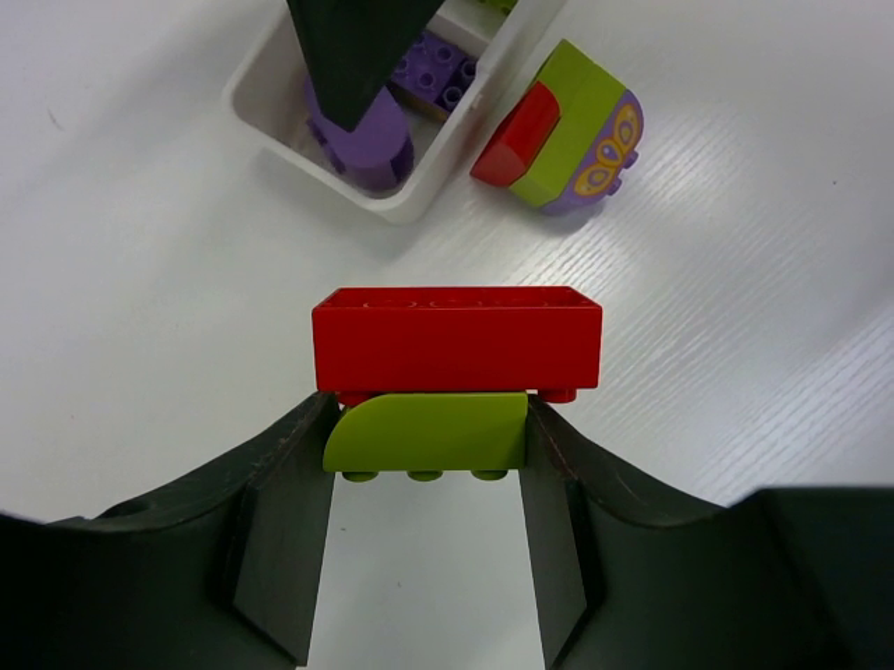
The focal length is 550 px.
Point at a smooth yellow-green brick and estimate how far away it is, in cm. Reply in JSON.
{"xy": [426, 432], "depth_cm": 12.2}
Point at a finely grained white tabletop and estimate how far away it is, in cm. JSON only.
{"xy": [727, 351], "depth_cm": 27.7}
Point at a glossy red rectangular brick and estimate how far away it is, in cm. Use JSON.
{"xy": [460, 339], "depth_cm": 12.0}
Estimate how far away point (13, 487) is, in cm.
29.4
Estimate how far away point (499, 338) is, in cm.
12.0
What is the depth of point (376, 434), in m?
0.12
